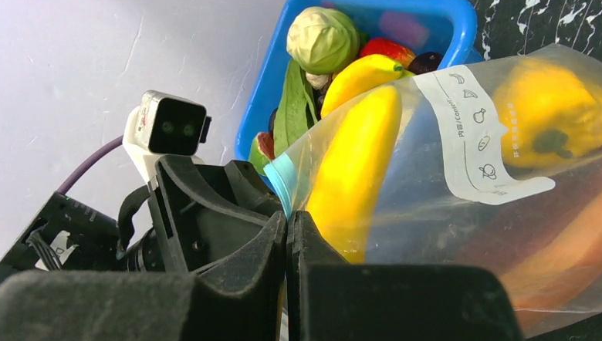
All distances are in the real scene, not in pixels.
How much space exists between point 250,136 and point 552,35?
1.506ft

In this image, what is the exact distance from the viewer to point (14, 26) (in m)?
0.48

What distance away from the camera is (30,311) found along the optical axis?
0.105 feet

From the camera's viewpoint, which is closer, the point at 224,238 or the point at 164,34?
the point at 224,238

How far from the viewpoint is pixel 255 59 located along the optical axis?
2.198 ft

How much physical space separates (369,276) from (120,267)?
265 millimetres

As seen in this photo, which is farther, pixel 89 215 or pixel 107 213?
pixel 107 213

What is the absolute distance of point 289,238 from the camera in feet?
0.40

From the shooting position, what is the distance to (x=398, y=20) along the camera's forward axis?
1.189 ft

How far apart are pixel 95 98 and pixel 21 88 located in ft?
0.29

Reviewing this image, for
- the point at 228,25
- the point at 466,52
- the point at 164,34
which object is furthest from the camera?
the point at 228,25

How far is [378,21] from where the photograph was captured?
1.349 ft

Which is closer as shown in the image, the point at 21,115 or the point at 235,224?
the point at 235,224

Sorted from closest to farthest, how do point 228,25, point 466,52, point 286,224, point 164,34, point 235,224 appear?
point 286,224 → point 235,224 → point 466,52 → point 164,34 → point 228,25

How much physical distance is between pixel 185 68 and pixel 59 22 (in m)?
0.19

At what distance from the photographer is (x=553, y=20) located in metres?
0.32

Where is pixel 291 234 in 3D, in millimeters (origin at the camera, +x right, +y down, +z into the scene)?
(-4, 24, 124)

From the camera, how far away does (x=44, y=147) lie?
50.1 centimetres

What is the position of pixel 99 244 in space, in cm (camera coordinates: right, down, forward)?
(-14.4, 5.3, 23.9)

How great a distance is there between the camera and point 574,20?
12.05 inches

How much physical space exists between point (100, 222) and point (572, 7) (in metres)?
0.45

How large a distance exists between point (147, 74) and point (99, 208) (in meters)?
0.23

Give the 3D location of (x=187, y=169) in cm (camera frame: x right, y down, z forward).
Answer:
(-7.2, -0.1, 21.2)
